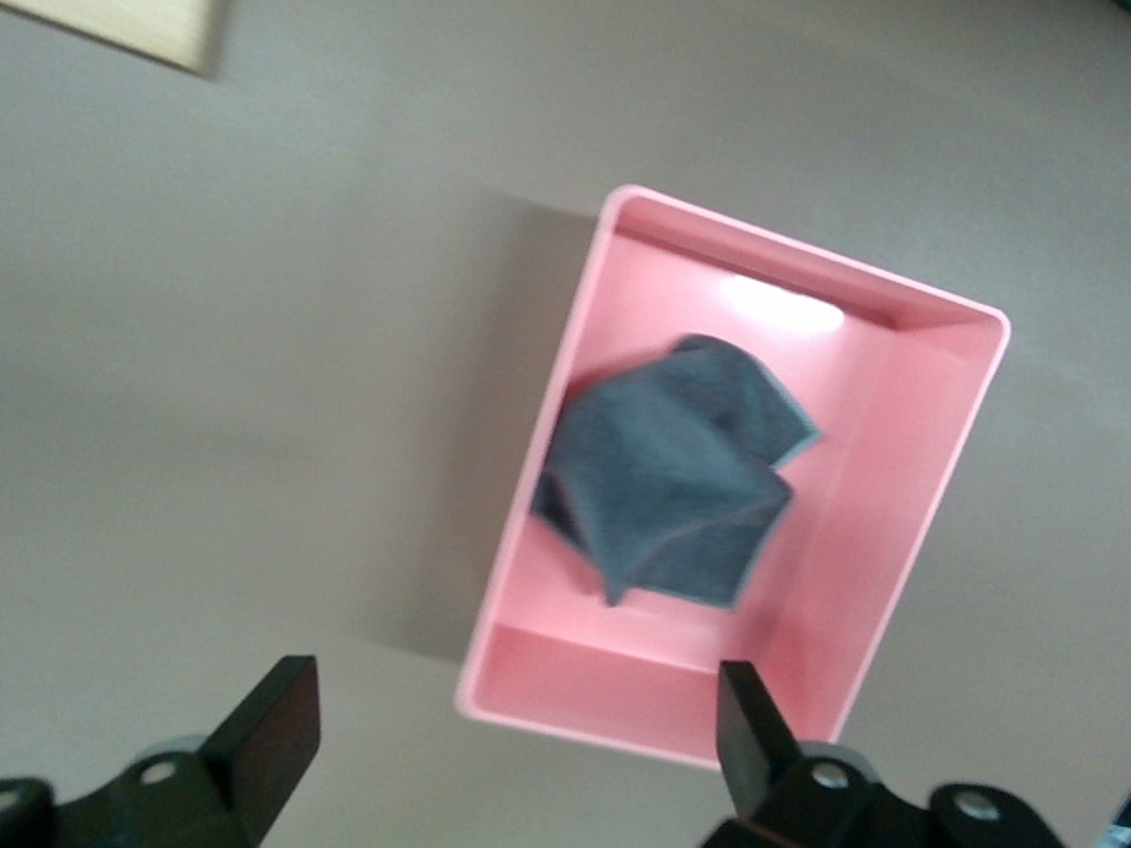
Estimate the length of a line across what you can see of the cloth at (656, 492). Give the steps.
Physical size ≈ 18.5 cm
Opposite edges: (606, 589), (733, 346)
Size in pixels = √((733 - 606)² + (589 - 346)²) = 274 px
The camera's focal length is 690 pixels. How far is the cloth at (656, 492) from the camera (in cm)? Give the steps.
Distance from the camera = focal length × physical size / size in pixels = 690 × 18.5 / 274 = 46.6 cm
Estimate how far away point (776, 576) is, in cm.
51.8
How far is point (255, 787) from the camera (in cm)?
11.9
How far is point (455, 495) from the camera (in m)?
0.487
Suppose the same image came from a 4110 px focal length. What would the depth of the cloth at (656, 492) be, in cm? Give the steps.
Distance from the camera = focal length × physical size / size in pixels = 4110 × 18.5 / 274 = 277.5 cm
